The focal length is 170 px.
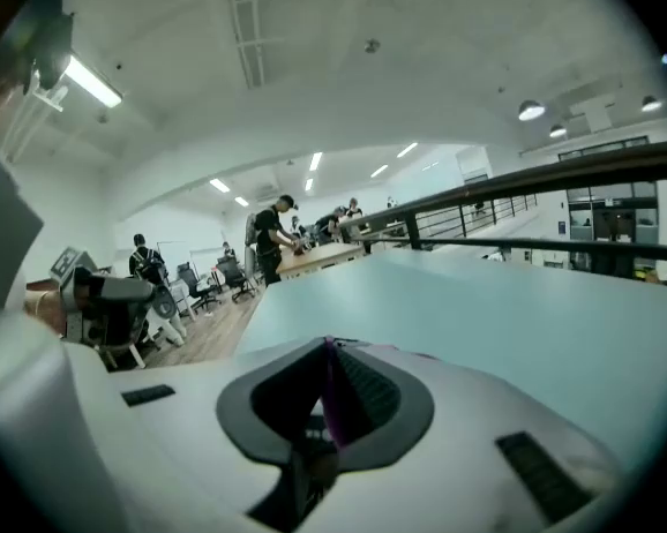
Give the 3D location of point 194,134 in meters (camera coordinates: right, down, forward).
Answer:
(-1.992, -1.845, 1.638)

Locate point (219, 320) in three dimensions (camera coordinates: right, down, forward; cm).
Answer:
(-195.2, 96.3, 264.2)

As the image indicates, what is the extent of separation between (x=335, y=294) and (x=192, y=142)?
2.914 metres

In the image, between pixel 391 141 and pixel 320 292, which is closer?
pixel 320 292

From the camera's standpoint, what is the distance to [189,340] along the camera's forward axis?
6.630 ft

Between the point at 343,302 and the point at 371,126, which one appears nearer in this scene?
the point at 343,302

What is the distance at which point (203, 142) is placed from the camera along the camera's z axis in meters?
1.714

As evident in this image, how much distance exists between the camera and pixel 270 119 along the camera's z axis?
186.1cm

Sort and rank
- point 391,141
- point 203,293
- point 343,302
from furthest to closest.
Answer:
point 203,293, point 391,141, point 343,302

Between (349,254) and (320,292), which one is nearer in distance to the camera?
(320,292)

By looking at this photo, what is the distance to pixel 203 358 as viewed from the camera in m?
1.599

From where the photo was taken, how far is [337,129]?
2131 mm

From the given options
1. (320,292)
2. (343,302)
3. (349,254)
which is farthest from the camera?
(349,254)

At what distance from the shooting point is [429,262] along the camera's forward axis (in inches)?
26.36

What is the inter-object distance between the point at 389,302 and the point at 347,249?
1150 mm

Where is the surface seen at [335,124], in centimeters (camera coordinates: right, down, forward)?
(3.8, -211.1, 209.5)

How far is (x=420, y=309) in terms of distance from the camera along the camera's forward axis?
15.13 inches

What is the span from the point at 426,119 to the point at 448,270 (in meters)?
3.494

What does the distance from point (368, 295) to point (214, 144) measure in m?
2.778

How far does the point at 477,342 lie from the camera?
0.234 m

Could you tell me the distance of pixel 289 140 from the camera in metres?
2.010

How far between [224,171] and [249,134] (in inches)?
24.83

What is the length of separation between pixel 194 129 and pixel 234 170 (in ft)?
3.067
